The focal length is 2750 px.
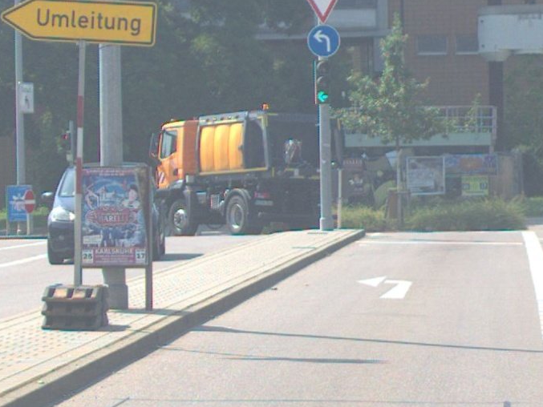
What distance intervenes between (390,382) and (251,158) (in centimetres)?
5084

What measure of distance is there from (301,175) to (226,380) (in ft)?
162

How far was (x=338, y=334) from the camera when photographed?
75.9 ft

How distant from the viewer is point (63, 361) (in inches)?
722

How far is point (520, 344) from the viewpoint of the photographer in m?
22.4

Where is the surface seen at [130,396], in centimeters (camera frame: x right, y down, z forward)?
(-89, 121, 1732)

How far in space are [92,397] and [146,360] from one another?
257 cm

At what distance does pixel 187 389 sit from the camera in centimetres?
1785

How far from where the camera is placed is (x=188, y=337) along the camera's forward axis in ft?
72.4

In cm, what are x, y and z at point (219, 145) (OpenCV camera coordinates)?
(-135, -149, 7105)

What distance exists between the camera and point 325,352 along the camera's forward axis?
21263mm

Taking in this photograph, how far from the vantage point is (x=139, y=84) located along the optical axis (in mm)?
24271

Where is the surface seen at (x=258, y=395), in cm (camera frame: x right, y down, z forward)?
(-8, 121, 1745)

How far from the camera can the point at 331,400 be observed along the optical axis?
17.2m

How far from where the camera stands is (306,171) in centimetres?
6704
